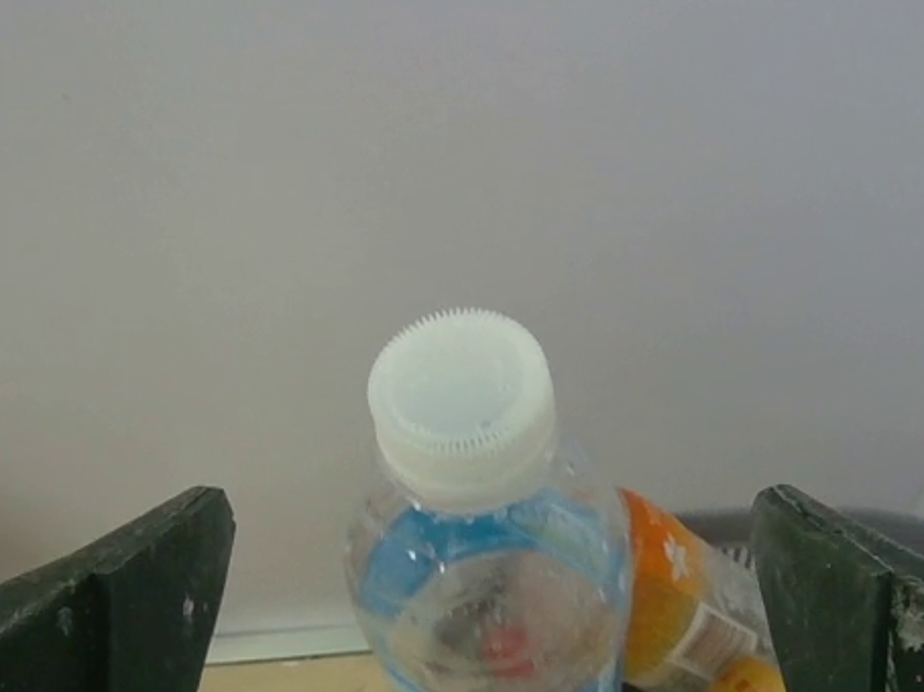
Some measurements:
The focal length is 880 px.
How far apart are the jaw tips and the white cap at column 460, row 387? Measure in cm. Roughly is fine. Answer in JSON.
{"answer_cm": 2}
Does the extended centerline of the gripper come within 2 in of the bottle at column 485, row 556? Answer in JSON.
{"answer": true}
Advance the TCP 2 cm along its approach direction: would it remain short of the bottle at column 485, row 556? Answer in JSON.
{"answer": false}
